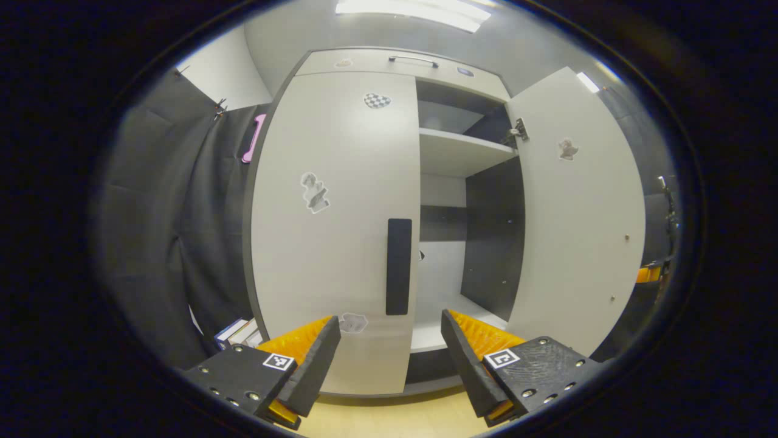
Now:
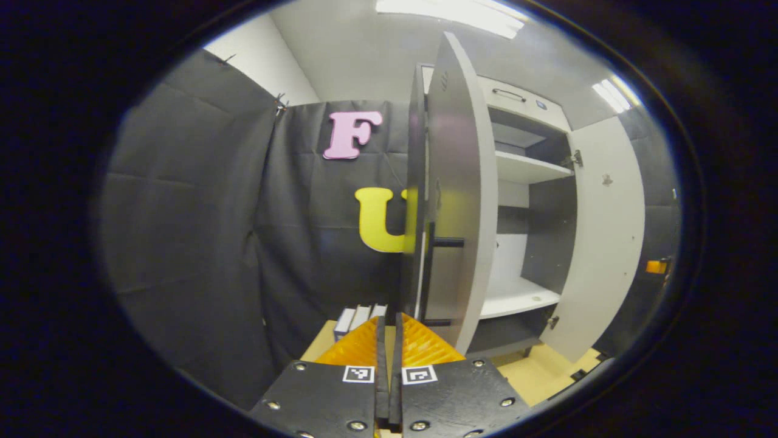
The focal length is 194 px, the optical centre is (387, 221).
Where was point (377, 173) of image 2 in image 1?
hidden
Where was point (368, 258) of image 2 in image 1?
hidden
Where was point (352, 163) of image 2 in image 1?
hidden
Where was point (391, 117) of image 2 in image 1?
hidden
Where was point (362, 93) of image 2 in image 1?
hidden
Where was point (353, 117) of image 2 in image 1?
hidden
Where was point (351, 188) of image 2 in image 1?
hidden
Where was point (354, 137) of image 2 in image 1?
hidden
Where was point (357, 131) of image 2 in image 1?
hidden
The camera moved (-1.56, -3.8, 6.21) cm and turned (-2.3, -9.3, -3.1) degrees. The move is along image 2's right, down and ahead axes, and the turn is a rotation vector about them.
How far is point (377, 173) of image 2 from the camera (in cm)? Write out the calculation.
Match in image 1: hidden, so can't triangulate
Estimated depth ≈ 66.6 cm
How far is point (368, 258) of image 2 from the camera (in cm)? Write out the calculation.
Match in image 1: hidden, so can't triangulate
Estimated depth ≈ 67.3 cm
